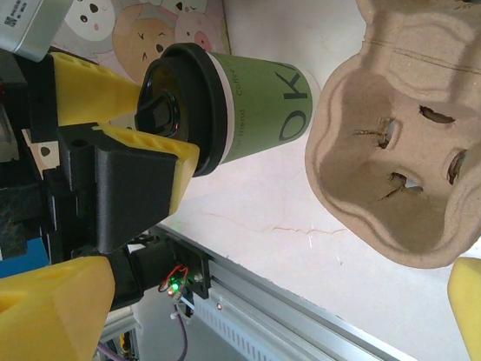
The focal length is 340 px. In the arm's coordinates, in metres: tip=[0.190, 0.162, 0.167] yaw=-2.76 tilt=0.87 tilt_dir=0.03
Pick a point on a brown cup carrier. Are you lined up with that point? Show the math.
Brown cup carrier: at (413, 148)
Where the gripper would land if it went straight down: (443, 193)
Gap right in the image ≈ -0.036 m
Gap up in the image ≈ 0.012 m
Image right, in the arm's axes = (cos(yaw), sin(yaw)) = (cos(-2.76), sin(-2.76)) = (-0.928, -0.372)
Image up, in the arm's axes = (-sin(yaw), cos(yaw)) = (0.372, -0.928)
Move = gap right * image right + gap up * image up = -0.036 * (-0.928, -0.372) + 0.012 * (0.372, -0.928) = (0.038, 0.002) m
Target = tip + move = (0.190, 0.162) + (0.038, 0.002) = (0.228, 0.164) m
Distance to move = sqrt(0.038^2 + 0.002^2) = 0.038 m
Lined up (within 0.02 m)? 0.038 >= 0.02, so no
